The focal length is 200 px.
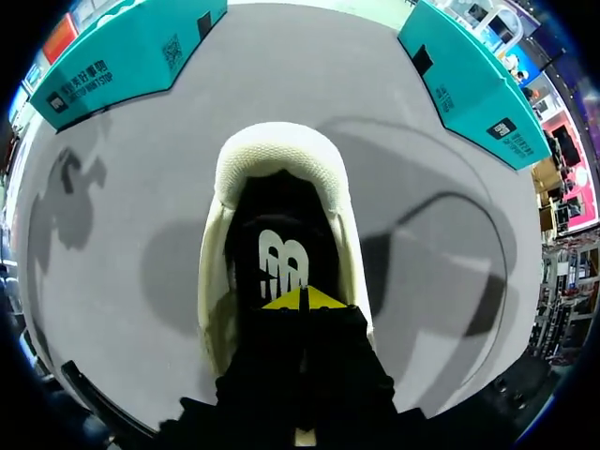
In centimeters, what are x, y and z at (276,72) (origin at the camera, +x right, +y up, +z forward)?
(-3.6, 18.1, 20.2)

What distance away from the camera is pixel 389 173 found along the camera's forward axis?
0.645 feet

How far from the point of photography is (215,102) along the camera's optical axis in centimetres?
18.1

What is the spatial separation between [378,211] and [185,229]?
0.595ft

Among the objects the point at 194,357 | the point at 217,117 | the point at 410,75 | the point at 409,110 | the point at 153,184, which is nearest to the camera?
the point at 194,357

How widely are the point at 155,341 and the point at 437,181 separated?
14.46 inches

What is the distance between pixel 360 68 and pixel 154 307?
15.40 inches

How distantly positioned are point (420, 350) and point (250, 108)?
33.6 centimetres

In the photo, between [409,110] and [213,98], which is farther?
[409,110]

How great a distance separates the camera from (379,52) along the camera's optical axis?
9.87 inches

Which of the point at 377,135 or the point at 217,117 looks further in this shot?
the point at 377,135

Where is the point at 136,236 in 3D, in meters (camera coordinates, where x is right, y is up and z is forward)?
(-0.164, -0.020, 0.142)

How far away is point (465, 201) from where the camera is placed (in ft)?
0.70

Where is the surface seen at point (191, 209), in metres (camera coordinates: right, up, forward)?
(-0.101, 0.006, 0.158)

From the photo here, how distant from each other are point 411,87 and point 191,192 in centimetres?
34.5

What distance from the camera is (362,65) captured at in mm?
231

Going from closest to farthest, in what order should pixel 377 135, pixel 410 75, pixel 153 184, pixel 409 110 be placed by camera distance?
pixel 153 184
pixel 377 135
pixel 409 110
pixel 410 75

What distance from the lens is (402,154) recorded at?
0.673 feet

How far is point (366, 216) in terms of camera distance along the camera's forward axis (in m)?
0.18

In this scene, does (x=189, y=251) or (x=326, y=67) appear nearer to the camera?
(x=189, y=251)

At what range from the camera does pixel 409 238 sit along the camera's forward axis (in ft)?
0.61

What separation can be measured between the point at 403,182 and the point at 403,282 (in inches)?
4.22

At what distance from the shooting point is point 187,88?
18.0cm
